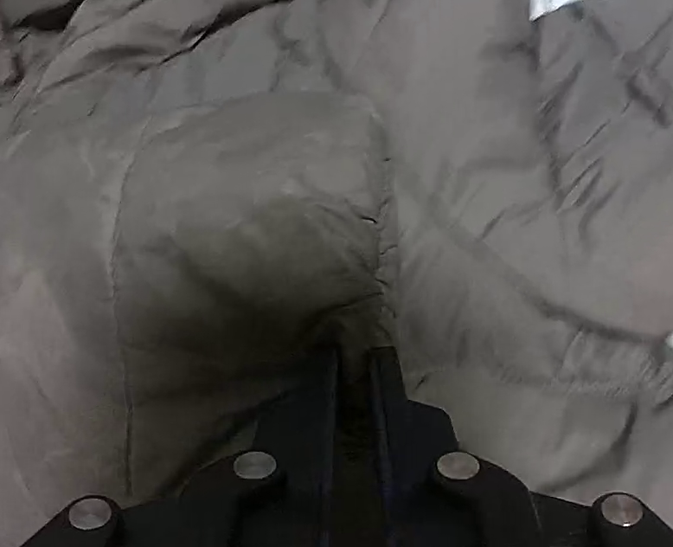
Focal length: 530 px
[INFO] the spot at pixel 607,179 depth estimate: 6.0 inches
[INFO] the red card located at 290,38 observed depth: red card not visible
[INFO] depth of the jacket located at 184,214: 5.1 inches
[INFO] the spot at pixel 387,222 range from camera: 5.5 inches
